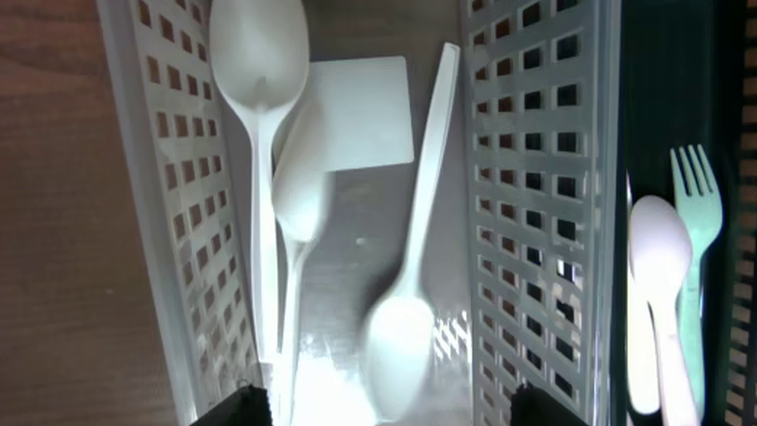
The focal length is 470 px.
Operator: Suppose a toy car drives from the black basket at 735,47 straight to the photo's left side. Does it have to cross the middle of the photo?
Robot: Yes
Operator: To crop this photo so the white plastic spoon at 257,12 is cut out but the pale fork at 696,192 stays in, which side should be trimmed: right or left?
Robot: Left
Operator: To approach the pale fork at 696,192 from the side away from the white plastic spoon at 257,12, do I come in from the right or left, in the camera view?
Robot: Right
